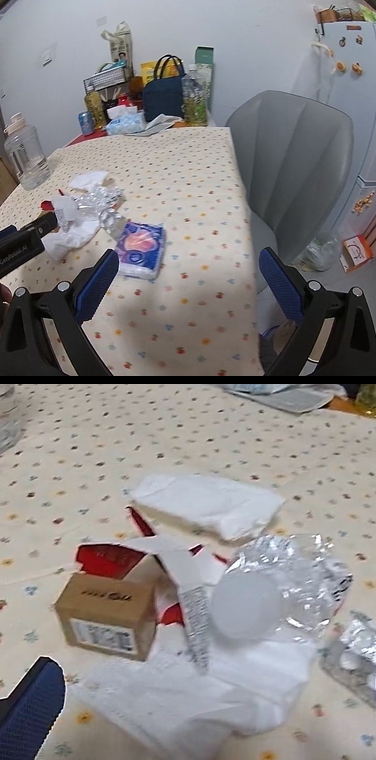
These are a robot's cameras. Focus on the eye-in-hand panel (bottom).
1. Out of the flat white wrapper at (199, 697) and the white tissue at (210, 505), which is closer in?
the flat white wrapper
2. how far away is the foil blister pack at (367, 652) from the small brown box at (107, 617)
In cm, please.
12.9cm
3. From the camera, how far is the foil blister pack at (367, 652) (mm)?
185mm
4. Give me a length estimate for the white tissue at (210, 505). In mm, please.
105mm
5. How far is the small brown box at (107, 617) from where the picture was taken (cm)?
17.9cm
